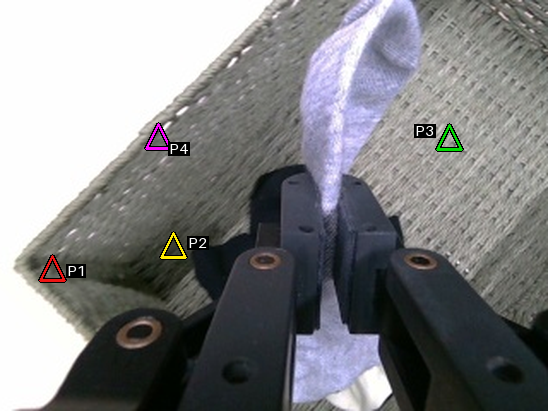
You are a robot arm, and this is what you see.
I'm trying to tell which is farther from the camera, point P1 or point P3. Point P3
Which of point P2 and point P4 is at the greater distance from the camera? Point P2
